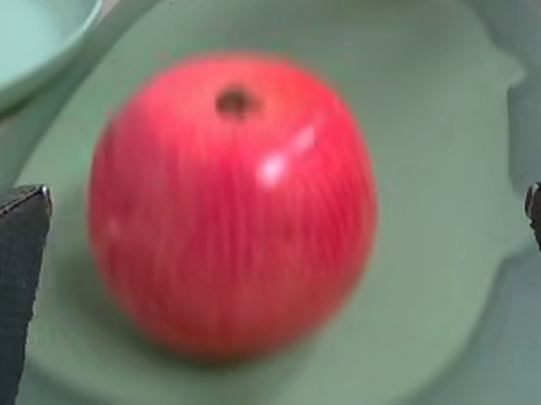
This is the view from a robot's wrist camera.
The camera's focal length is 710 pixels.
Question: Which one's further back, the spot at <63, 31> or the spot at <393, 354>?
Answer: spot at <63, 31>

Question: Measure the spot at <108, 273> to the spot at <516, 84>, straight line. Use m. Just the number.
Answer: 0.200

Question: Depth of the spot at <516, 84> from the viewer in m? Just the number.
Answer: 0.295

